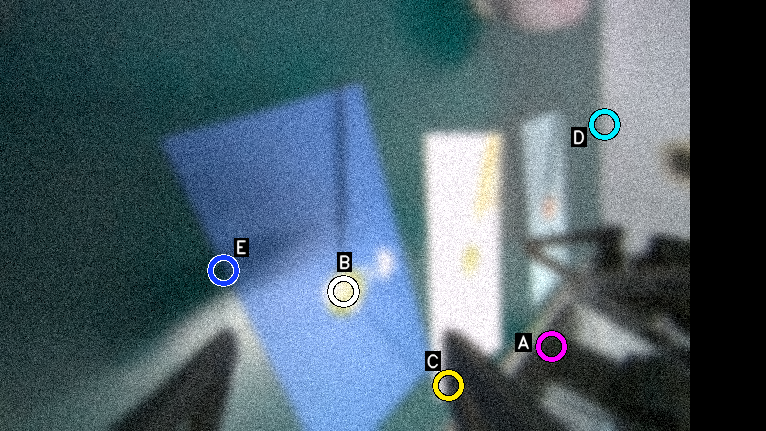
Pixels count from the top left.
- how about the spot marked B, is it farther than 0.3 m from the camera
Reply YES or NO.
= NO
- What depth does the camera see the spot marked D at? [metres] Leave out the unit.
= 0.455
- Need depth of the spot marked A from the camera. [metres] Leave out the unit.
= 0.343
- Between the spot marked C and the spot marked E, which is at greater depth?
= spot marked E
